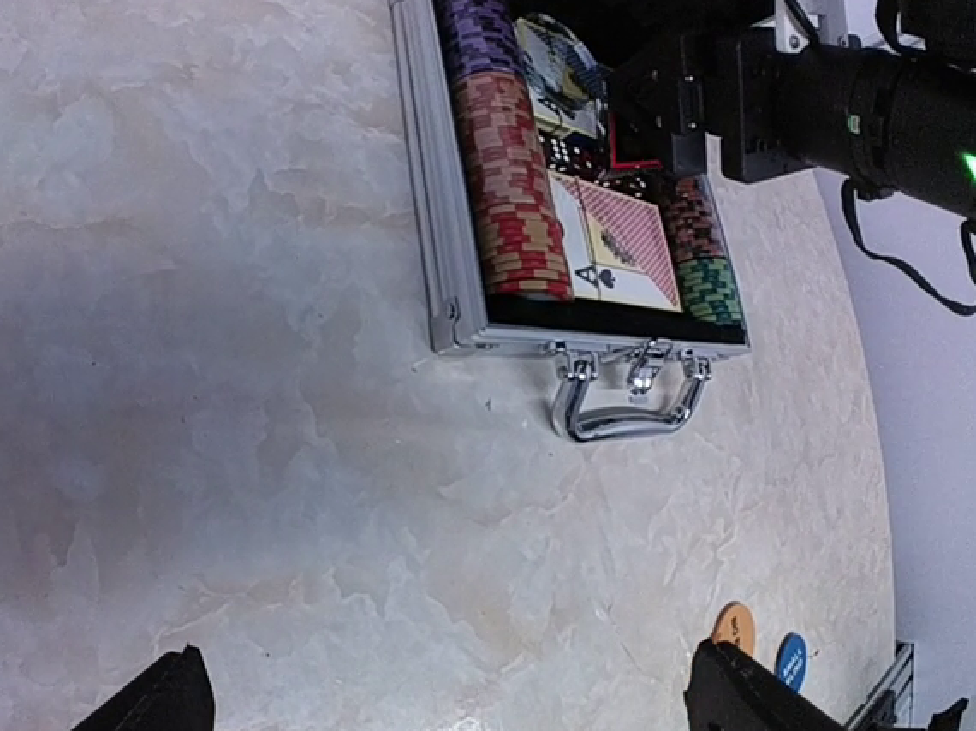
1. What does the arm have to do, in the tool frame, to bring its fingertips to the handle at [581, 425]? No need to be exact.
Right 6 cm, then down 4 cm, then forward 17 cm.
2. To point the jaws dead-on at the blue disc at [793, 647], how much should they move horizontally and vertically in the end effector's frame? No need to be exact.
Right 25 cm, then down 24 cm.
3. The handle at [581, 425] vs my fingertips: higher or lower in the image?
Higher.
